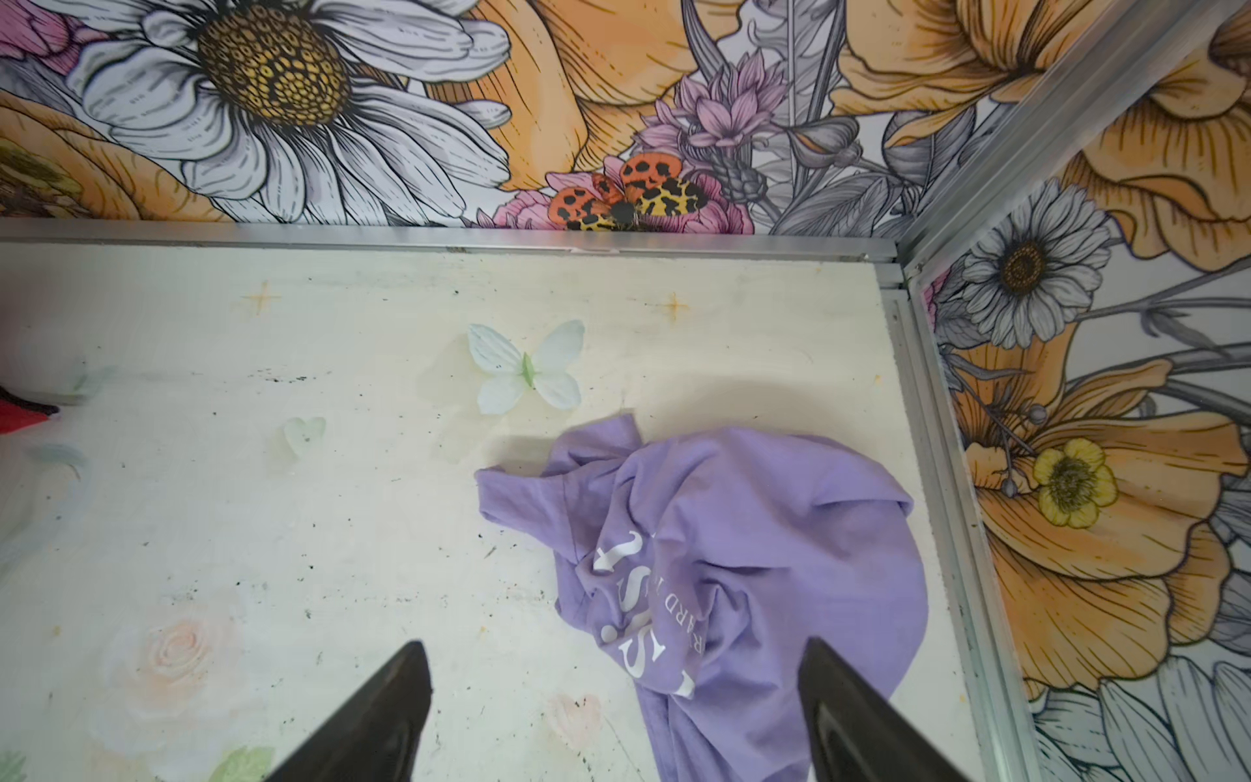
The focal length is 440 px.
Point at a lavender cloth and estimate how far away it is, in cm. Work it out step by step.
Pixel: (732, 541)
Edges: (604, 651), (879, 464)
Size in the image = sqrt((879 - 604)**2 + (651 - 464)**2) = 333 px
True size ~ 21.1 cm
Distance = focal length * true size / size in the image = 440 * 21.1 / 333 = 27.9 cm
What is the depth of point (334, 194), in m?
0.42
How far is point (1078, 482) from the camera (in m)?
0.32
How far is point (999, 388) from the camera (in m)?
0.39
